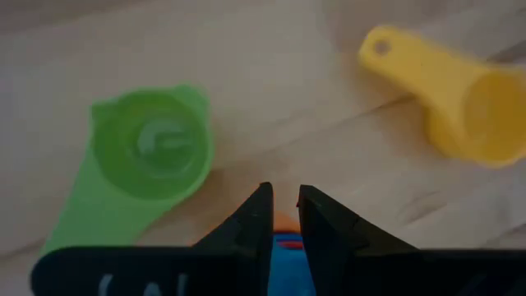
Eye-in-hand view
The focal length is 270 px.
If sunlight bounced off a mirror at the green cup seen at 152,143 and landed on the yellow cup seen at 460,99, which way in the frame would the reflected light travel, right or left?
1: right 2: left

1: right

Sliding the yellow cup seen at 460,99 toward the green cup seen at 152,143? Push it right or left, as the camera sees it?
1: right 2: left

2: left

